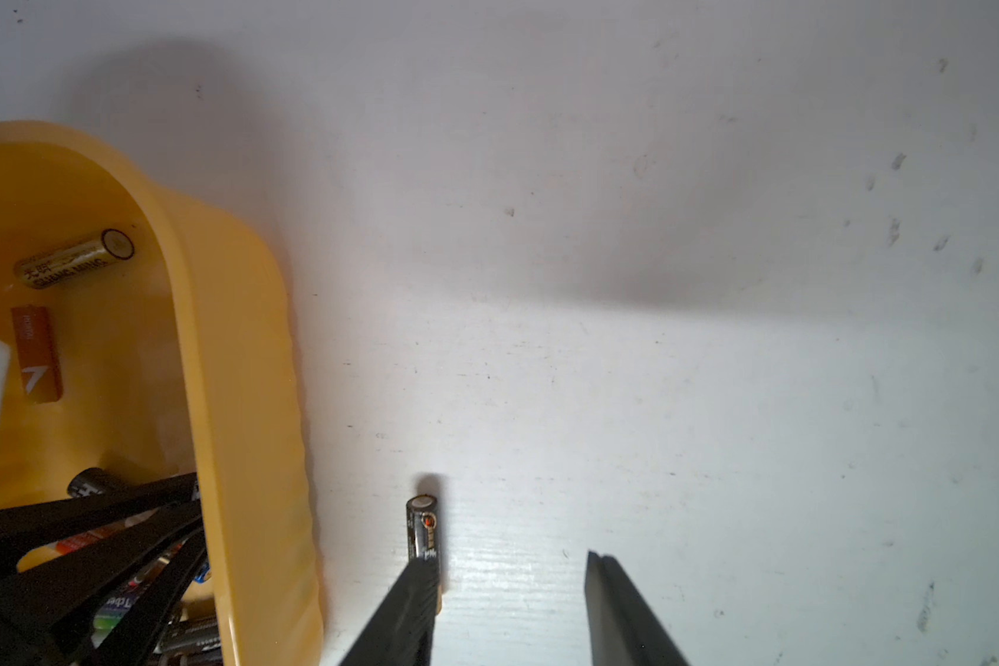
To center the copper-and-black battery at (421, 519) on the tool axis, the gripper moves 3.6 centimeters left and 4.7 centimeters down.
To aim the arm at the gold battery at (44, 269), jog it 20.6 centimeters left and 4.0 centimeters up.
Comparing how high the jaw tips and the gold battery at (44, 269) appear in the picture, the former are lower.
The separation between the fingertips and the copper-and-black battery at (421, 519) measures 8.3 centimeters.
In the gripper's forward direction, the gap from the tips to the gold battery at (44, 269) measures 10.8 centimeters.
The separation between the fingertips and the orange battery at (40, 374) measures 23.9 centimeters.
